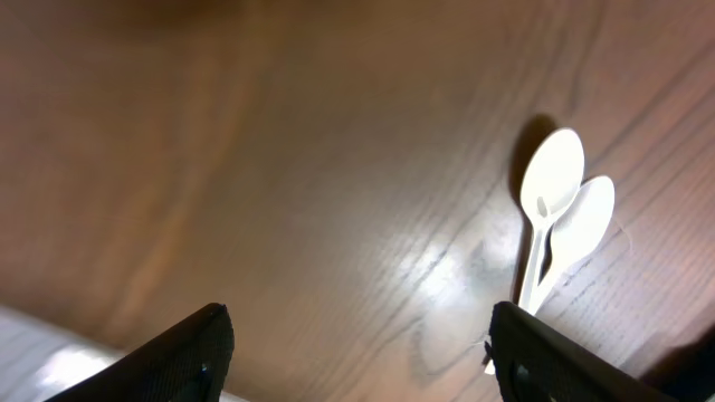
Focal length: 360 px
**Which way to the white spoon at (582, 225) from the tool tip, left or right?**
right

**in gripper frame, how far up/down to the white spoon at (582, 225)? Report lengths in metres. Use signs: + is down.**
0.047

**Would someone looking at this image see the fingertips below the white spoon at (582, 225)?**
yes

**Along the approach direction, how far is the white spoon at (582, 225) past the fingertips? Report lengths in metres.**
0.145

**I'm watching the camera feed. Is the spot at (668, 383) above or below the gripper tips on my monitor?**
below

